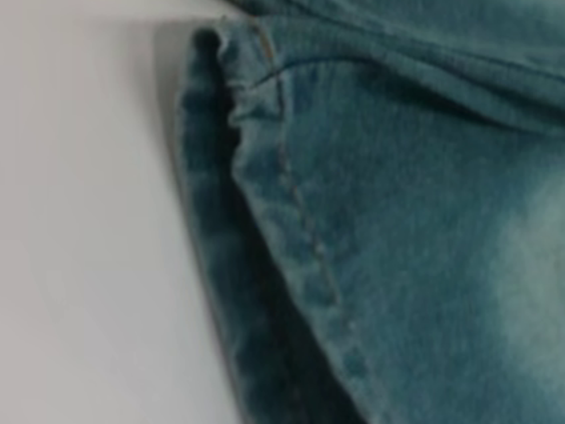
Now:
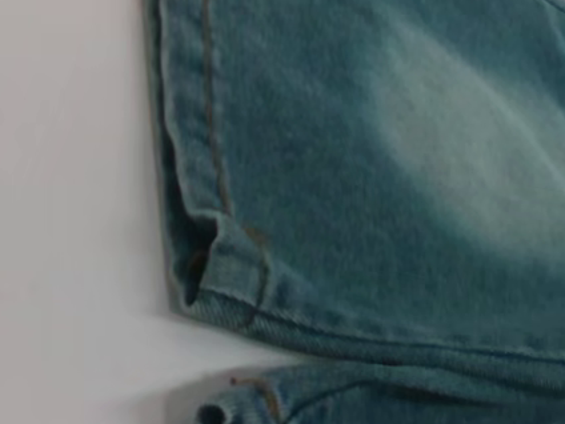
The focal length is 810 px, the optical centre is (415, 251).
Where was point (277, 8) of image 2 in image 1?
out of view
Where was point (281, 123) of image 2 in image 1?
out of view
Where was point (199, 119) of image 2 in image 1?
out of view
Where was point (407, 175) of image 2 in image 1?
out of view
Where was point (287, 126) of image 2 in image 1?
out of view
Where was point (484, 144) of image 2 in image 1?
out of view
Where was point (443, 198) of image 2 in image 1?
out of view
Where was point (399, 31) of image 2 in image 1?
out of view
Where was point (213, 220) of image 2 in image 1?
out of view
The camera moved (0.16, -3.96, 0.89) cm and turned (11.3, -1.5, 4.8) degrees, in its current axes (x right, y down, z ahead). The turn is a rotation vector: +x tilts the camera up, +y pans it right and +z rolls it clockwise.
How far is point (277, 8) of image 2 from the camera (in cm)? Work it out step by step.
Match in image 1: out of view, so can't triangulate
Depth by eye ≈ 26.2 cm
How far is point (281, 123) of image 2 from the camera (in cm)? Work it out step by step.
Match in image 1: out of view, so can't triangulate
Depth by eye ≈ 24.1 cm
